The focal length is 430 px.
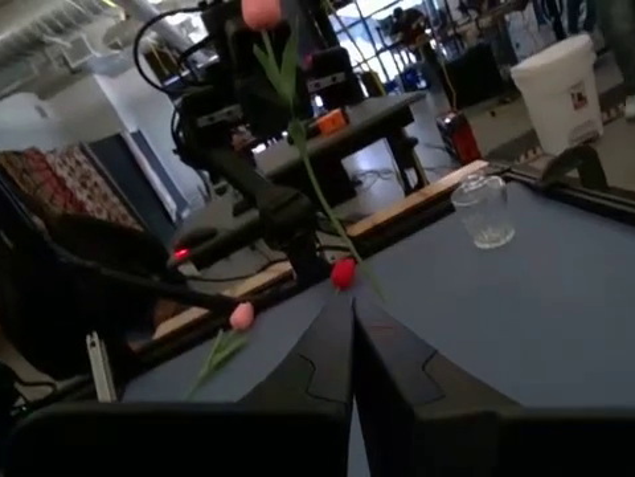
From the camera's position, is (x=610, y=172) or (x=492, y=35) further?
(x=492, y=35)

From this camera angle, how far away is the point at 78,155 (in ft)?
14.89

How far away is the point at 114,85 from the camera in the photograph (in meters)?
5.32

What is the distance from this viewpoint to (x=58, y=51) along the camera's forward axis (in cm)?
453.5

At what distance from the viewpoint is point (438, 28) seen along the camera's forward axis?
14.755ft

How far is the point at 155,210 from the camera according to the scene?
5.42 meters

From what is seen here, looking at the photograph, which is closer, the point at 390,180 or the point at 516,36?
the point at 390,180

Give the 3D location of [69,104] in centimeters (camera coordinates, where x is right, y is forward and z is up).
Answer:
(-298.0, 508.7, 161.1)

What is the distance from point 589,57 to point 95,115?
16.765 feet

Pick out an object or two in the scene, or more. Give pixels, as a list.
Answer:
- clear glass vase (483,211)

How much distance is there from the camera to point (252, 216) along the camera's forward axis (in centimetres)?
109.6

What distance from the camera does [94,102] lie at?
5199 millimetres

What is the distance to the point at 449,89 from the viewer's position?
461.8 centimetres

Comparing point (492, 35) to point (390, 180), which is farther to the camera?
point (492, 35)

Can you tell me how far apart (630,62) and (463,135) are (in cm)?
109.0

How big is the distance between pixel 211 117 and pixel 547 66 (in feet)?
8.74

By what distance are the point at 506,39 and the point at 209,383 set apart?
4859 mm

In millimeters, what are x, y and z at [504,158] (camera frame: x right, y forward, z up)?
(1361, 3141, 582)
